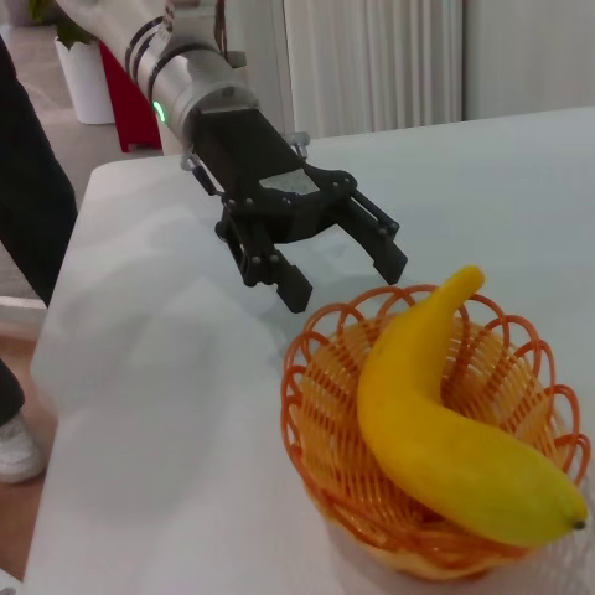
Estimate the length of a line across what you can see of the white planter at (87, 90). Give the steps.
True span ≈ 37.3 cm
Edge pixels: (77, 43), (94, 123)
Apparent span = sqrt((94 - 77)^2 + (123 - 43)^2) = 82 px
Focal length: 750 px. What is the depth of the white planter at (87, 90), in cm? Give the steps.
Depth = focal length * true span / apparent span = 750 * 37.3 / 82 = 341.2 cm
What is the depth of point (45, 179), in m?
1.330
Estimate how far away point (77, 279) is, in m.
0.549
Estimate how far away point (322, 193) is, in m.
0.440
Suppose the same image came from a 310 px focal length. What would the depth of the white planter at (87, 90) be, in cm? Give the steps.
Depth = focal length * true span / apparent span = 310 * 37.3 / 82 = 141.0 cm
